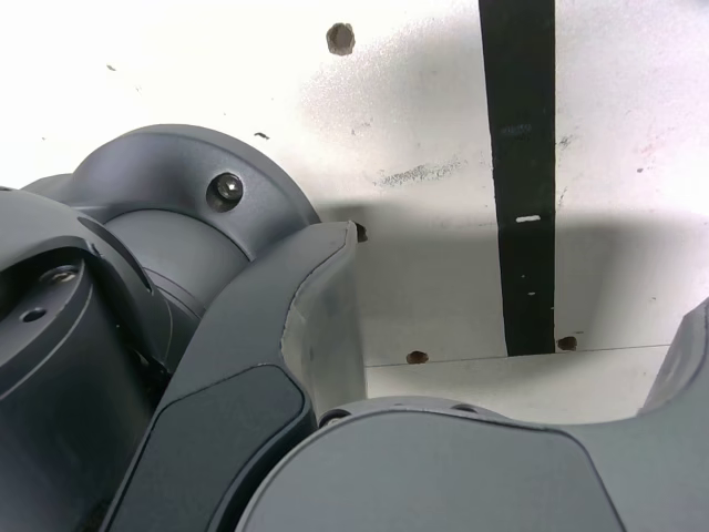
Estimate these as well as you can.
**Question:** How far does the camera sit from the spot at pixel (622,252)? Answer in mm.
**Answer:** 157

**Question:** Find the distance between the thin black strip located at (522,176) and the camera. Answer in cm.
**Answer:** 14.6

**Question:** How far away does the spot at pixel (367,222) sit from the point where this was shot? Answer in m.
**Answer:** 0.162

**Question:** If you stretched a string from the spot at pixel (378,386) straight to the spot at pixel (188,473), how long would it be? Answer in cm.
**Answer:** 16.0

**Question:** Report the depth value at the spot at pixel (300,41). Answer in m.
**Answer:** 0.130

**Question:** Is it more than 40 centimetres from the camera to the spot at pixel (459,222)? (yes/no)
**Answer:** no

